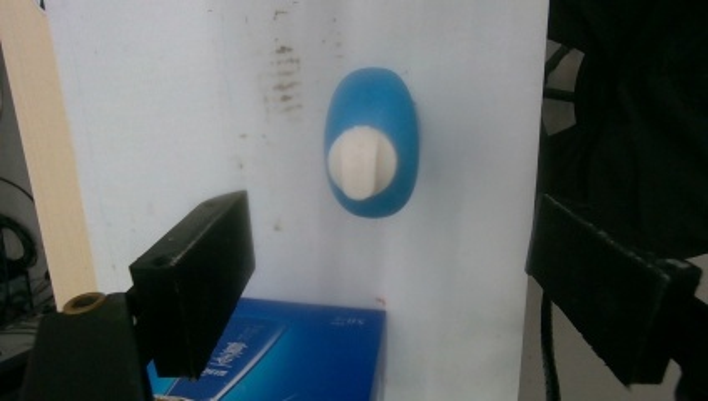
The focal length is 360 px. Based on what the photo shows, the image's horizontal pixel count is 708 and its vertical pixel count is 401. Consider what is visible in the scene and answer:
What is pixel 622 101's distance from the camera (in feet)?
1.36

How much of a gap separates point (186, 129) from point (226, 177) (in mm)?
67

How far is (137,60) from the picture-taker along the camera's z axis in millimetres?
380

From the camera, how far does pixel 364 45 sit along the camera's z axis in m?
0.34

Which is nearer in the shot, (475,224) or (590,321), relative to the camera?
(590,321)

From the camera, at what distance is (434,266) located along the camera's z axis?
0.37 m

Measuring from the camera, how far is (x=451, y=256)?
365 millimetres

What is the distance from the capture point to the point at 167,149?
1.299ft

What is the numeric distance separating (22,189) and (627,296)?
1.78 metres

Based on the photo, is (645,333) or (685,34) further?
(685,34)

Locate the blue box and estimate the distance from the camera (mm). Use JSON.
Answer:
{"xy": [301, 355], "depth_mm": 315}

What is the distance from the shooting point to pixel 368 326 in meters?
0.36

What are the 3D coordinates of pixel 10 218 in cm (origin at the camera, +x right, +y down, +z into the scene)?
(-127.9, 6.4, 134.0)

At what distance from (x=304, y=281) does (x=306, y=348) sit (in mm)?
88

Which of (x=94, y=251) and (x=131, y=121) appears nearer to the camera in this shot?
(x=131, y=121)

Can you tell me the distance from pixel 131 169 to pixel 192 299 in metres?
0.41

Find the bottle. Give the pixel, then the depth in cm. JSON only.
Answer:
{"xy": [373, 142], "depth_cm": 16.6}

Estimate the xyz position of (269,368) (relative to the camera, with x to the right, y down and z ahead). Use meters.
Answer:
(-0.070, 0.138, 0.297)

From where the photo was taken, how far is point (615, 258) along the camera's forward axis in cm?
7.2
